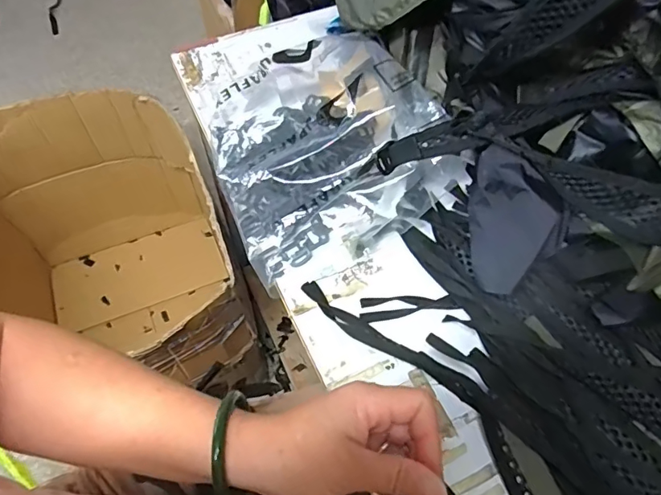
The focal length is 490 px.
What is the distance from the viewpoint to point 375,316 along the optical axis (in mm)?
506

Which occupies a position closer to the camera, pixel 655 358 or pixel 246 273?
pixel 655 358

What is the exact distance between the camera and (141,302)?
4.226 ft

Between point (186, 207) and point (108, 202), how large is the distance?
19.6cm

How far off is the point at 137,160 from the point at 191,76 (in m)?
0.558

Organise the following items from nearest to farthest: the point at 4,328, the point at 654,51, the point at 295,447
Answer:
the point at 295,447
the point at 4,328
the point at 654,51

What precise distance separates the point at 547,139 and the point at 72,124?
3.071 ft

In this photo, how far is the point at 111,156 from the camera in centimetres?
114.8

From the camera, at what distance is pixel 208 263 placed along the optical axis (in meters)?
1.336

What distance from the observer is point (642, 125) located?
41.8cm

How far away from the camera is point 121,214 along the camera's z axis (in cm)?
131.3

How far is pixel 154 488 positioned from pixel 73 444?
177mm

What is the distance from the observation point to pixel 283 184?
0.557 meters

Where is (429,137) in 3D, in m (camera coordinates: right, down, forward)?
(0.098, -0.109, 0.489)

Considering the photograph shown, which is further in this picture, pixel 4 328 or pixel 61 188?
pixel 61 188

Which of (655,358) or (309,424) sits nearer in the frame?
(309,424)

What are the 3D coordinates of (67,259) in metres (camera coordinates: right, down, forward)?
(-0.713, 0.032, 1.338)

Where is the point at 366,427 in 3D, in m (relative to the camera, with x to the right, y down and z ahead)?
(0.021, 0.106, 0.290)

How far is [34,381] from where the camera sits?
0.307 meters

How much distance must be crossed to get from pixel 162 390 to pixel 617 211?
408mm

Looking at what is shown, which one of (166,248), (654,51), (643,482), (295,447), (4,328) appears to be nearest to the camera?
(295,447)

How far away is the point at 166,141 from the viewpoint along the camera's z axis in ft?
3.760

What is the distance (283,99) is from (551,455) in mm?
529
